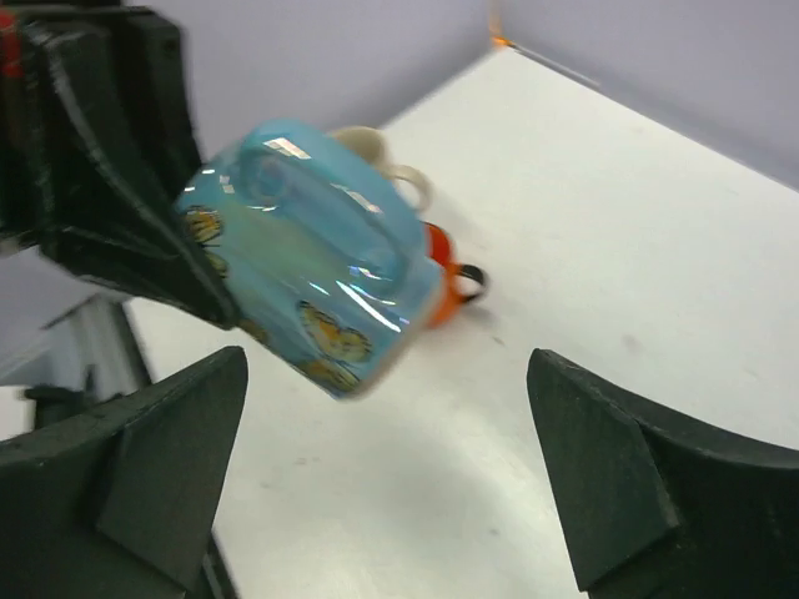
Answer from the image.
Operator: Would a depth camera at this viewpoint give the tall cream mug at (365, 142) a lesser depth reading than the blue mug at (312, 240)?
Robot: No
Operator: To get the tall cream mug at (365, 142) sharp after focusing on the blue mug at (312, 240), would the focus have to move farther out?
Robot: Yes
